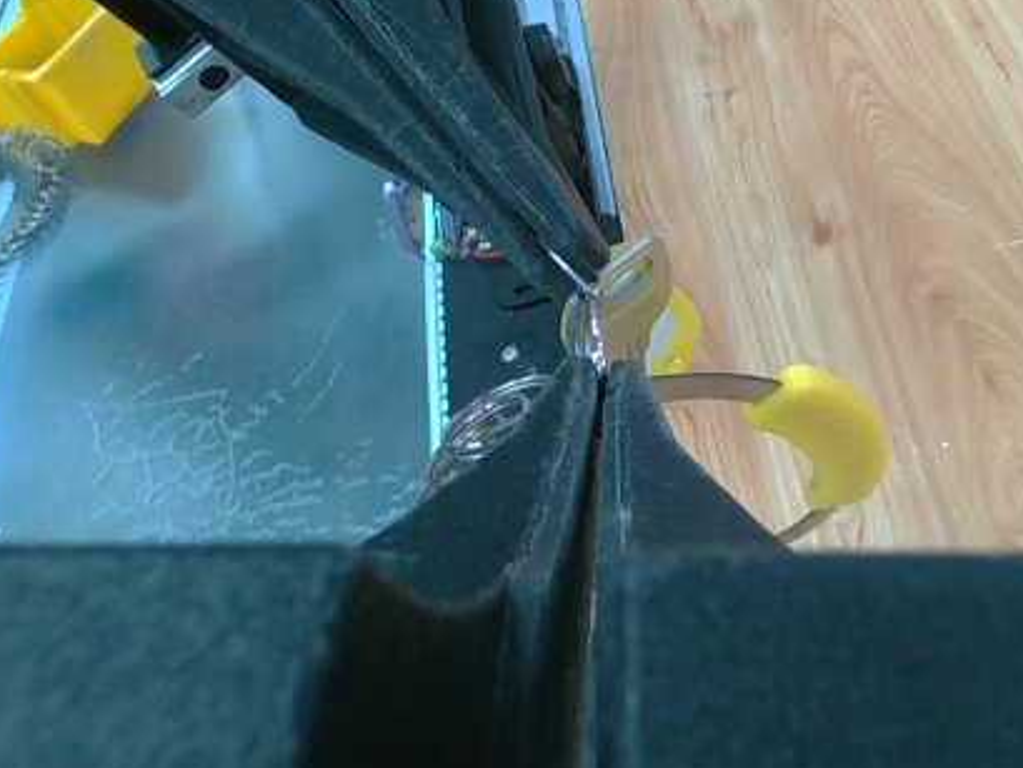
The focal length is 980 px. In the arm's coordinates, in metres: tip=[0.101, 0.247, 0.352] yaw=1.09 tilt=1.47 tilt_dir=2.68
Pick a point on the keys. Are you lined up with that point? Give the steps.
Keys: at (824, 426)
Spot straight below the gripper: (816, 733)
Offset right in the picture ≈ 0.032 m
Offset up in the picture ≈ 0.006 m
Picture right, in the arm's axes = (cos(yaw), sin(yaw)) = (cos(1.09), sin(1.09)) = (0.462, 0.887)
Picture up, in the arm's axes = (-sin(yaw), cos(yaw)) = (-0.887, 0.462)
Move = offset right * picture right + offset up * picture up = 0.032 * (0.462, 0.887) + 0.006 * (-0.887, 0.462) = (0.009, 0.031) m
Target = tip + move = (0.101, 0.247) + (0.009, 0.031) = (0.110, 0.278) m
Distance to move = sqrt(0.009^2 + 0.031^2) = 0.032 m
Lined up (within 0.02 m)? 0.032 >= 0.02, so no
